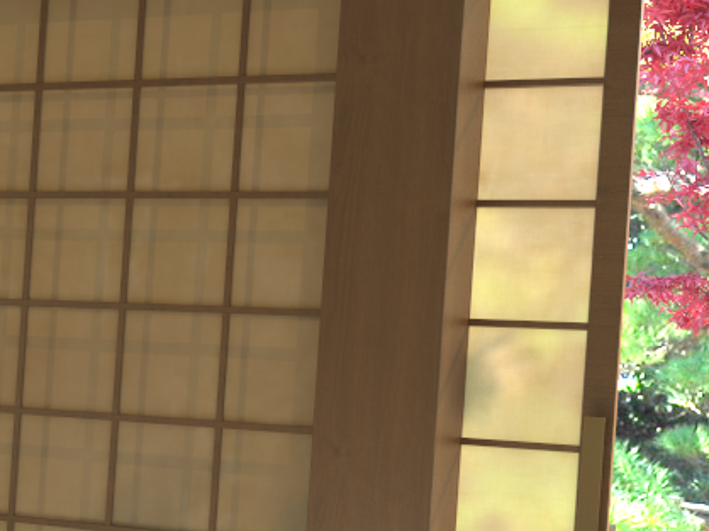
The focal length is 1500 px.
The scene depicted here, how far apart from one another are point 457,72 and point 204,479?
1.01 metres

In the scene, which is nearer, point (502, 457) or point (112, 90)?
point (502, 457)

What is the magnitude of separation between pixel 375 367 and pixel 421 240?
27 centimetres

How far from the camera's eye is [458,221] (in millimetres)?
3092

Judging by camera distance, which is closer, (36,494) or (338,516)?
(338,516)

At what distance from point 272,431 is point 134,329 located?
0.40m

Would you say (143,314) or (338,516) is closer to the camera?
(338,516)

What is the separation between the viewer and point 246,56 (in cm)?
332

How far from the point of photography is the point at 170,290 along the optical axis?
131 inches

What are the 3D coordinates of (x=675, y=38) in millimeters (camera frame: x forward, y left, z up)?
(6355, -1289, 907)

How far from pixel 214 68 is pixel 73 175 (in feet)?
1.34

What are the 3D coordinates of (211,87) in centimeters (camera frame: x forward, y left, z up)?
(334, 32, 39)

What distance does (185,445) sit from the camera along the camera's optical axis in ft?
10.7

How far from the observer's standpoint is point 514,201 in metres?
3.20

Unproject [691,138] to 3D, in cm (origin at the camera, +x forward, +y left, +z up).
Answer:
(647, -139, 52)

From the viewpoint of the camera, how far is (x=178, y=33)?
338cm

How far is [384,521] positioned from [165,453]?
0.56m

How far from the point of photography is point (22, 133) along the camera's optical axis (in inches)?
137

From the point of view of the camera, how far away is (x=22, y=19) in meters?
3.52

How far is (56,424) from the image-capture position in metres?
3.37

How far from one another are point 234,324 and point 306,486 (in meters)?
0.38
